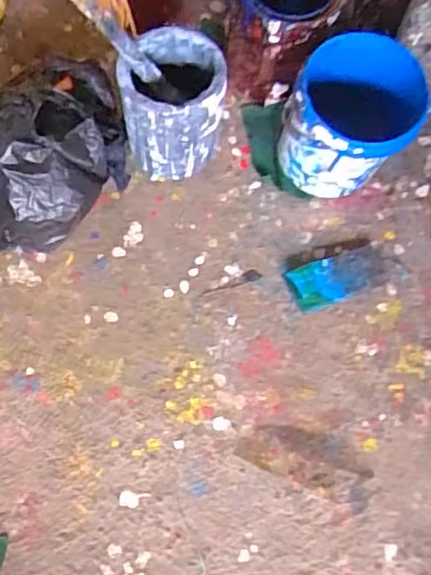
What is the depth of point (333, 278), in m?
0.66
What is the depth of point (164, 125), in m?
0.62
